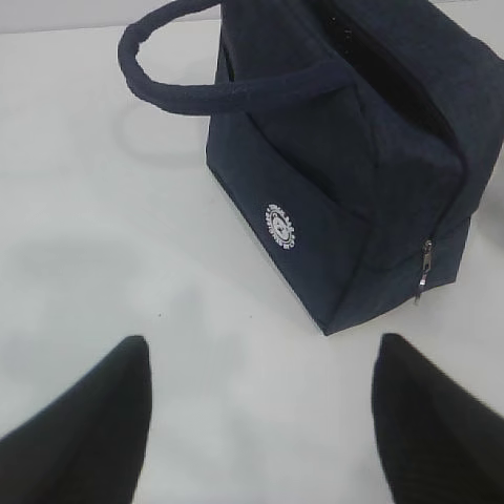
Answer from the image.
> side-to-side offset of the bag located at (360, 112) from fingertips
0.043 m right.
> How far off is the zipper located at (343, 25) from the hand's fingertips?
About 0.187 m.
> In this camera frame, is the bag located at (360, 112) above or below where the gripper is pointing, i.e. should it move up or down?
Up.
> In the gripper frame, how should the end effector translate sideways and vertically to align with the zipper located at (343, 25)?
0.039 m right, 0.080 m up.
